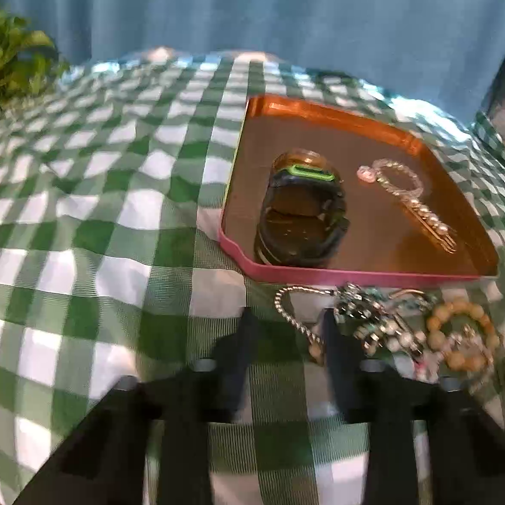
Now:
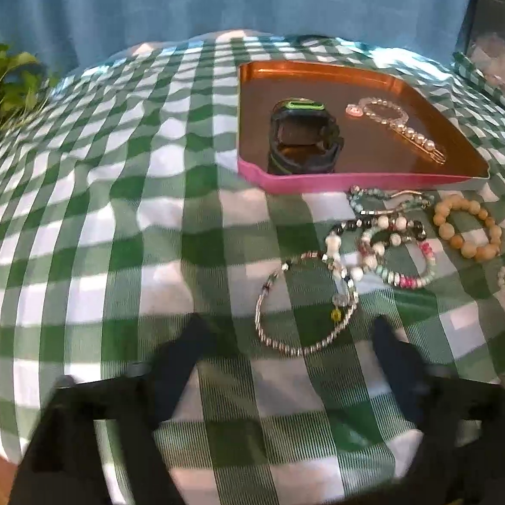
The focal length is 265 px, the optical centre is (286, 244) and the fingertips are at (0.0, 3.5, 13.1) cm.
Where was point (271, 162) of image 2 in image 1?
[258, 239]
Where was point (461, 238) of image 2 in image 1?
[453, 346]
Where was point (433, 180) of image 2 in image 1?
[439, 279]
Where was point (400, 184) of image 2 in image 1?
[402, 283]
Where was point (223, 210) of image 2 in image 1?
[192, 291]
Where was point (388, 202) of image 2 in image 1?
[385, 302]
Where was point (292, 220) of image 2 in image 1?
[270, 316]
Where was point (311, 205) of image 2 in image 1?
[296, 300]
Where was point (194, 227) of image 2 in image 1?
[157, 308]
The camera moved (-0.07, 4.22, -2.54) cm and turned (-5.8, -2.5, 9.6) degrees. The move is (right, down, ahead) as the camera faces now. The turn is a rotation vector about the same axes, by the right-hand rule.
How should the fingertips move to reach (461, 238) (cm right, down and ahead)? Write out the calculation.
Match in image 1: (453, 346)
Lens distortion: too large to triangulate
Depth ~ 16.5 cm
Right of the camera ~ 12.9 cm
Down from the camera ~ -0.4 cm
Offset = (right, down, depth) - fingertips = (12.9, -0.4, 16.5) - (0.0, 3.5, 13.1) = (12.9, -3.9, 3.4) cm
Between the fingers? no
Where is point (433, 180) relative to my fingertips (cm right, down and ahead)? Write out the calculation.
Match in image 1: (439, 279)
Lens distortion: too large to triangulate
Depth ~ 19.0 cm
Right of the camera ~ 12.1 cm
Down from the camera ~ -5.3 cm
Offset = (right, down, depth) - fingertips = (12.1, -5.3, 19.0) - (0.0, 3.5, 13.1) = (12.1, -8.8, 5.9) cm
Between the fingers? no
